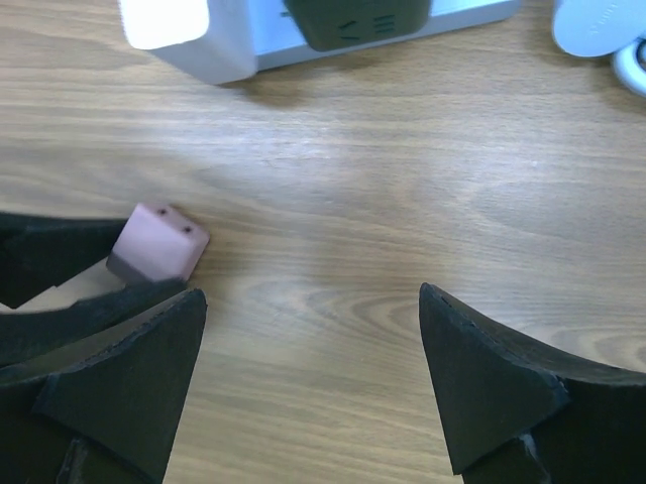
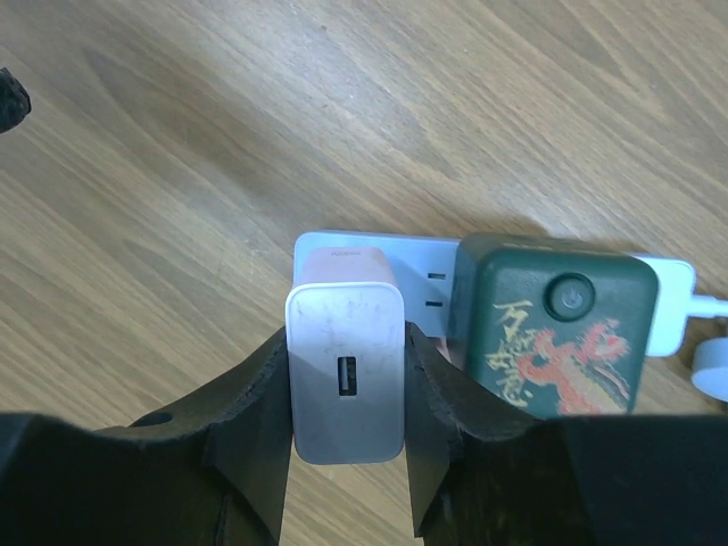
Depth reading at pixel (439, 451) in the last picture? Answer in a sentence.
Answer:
The depth of pixel (439, 451) in the last picture is 64 millimetres.
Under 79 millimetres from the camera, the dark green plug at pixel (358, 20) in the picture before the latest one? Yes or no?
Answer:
No
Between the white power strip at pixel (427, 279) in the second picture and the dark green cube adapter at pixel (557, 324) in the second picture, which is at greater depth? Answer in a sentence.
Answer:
Of the pair the white power strip at pixel (427, 279) in the second picture and the dark green cube adapter at pixel (557, 324) in the second picture, the one farther out is the white power strip.
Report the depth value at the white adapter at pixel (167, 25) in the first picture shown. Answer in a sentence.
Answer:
The white adapter at pixel (167, 25) in the first picture shown has a depth from the camera of 145 millimetres.
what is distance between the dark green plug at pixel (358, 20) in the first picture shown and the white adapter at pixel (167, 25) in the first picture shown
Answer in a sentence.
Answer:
The 3D distance between the dark green plug at pixel (358, 20) in the first picture shown and the white adapter at pixel (167, 25) in the first picture shown comes to 73 millimetres.
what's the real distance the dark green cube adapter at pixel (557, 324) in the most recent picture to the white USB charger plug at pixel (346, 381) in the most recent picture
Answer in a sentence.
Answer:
In the real scene, the dark green cube adapter at pixel (557, 324) in the most recent picture and the white USB charger plug at pixel (346, 381) in the most recent picture are separated by 68 millimetres, point to point.
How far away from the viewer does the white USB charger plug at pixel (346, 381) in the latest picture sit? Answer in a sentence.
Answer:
The distance between the lens and the white USB charger plug at pixel (346, 381) in the latest picture is 124 millimetres.
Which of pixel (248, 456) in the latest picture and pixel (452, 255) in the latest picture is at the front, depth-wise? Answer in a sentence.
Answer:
The nearer to the camera, of pixel (248, 456) in the latest picture and pixel (452, 255) in the latest picture, is pixel (248, 456) in the latest picture.
